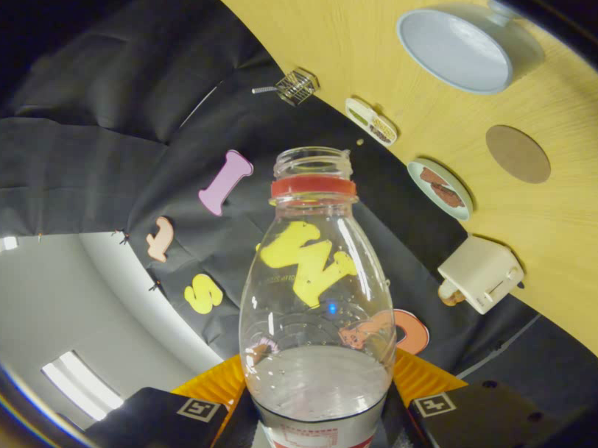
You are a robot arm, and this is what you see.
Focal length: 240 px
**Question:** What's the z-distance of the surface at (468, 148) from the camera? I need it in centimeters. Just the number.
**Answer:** 28.1

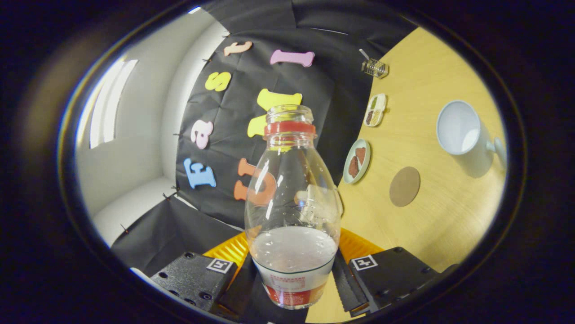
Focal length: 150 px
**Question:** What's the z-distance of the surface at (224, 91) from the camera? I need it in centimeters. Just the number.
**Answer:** 86.0

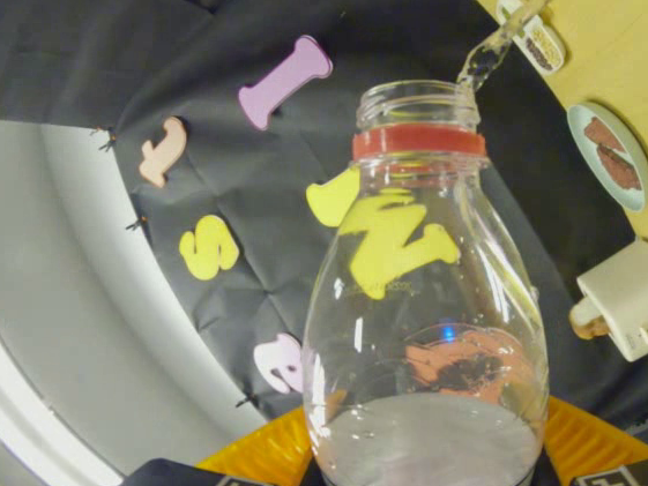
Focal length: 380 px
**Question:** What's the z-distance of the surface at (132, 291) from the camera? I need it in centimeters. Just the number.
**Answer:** 164.2

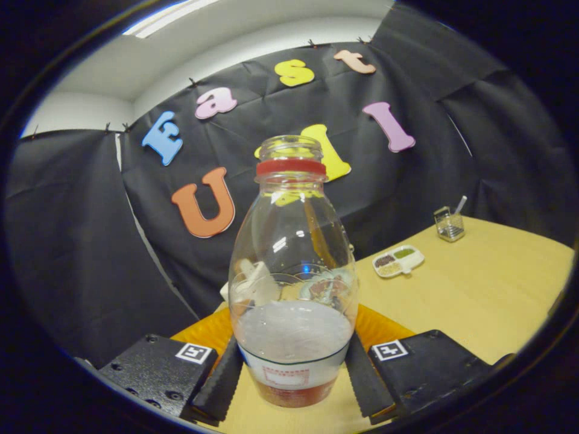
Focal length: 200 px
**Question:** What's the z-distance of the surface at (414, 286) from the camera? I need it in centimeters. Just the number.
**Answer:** 41.4

